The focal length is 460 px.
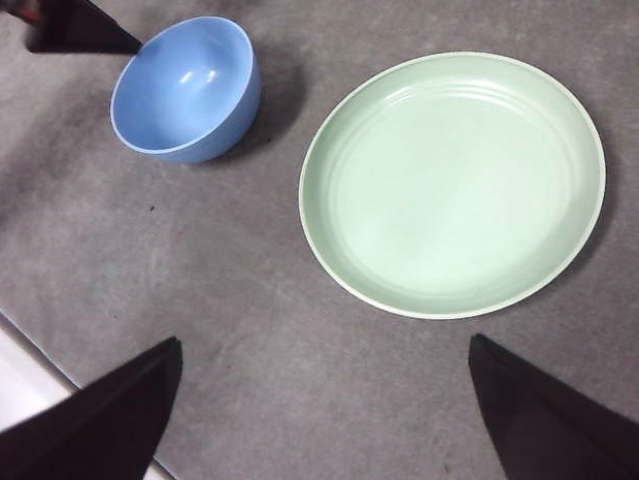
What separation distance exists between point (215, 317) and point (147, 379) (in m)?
0.260

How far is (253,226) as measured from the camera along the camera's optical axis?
377 millimetres

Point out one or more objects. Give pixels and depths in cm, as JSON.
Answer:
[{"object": "bowl", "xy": [189, 91], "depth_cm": 43.5}, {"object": "empty plate", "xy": [451, 183], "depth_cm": 33.2}]

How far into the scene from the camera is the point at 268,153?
399mm

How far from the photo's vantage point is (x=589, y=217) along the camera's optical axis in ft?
0.909

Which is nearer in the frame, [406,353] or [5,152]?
[406,353]

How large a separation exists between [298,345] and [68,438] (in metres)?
0.256

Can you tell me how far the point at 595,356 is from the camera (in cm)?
26.9

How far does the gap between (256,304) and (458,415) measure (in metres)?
0.159

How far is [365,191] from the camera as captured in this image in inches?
13.74

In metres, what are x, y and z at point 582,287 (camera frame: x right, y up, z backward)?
(0.162, -0.029, -0.285)

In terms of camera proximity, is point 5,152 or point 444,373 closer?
point 444,373

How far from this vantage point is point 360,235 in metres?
0.338

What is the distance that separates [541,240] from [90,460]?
0.281 metres

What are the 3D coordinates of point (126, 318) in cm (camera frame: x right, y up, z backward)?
(-15.7, -6.4, -38.2)

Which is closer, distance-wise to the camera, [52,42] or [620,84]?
[620,84]

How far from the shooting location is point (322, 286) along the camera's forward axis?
34.0 centimetres

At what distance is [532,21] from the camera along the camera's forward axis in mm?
364
